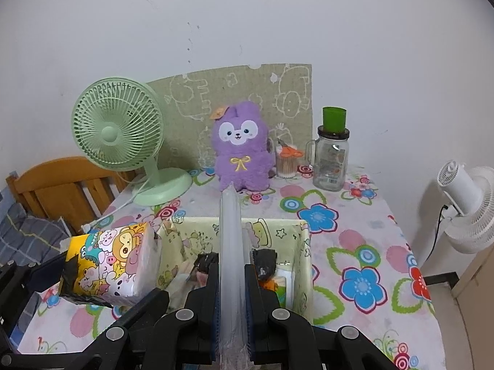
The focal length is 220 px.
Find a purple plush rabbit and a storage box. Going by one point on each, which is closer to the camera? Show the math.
Purple plush rabbit: at (245, 162), depth ~ 48.6 cm
Storage box: at (187, 237), depth ~ 32.2 cm
Comparison: 32.2 < 48.6
Closer: storage box
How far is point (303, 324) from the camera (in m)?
0.07
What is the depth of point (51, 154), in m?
0.69
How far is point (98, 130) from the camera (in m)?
0.37
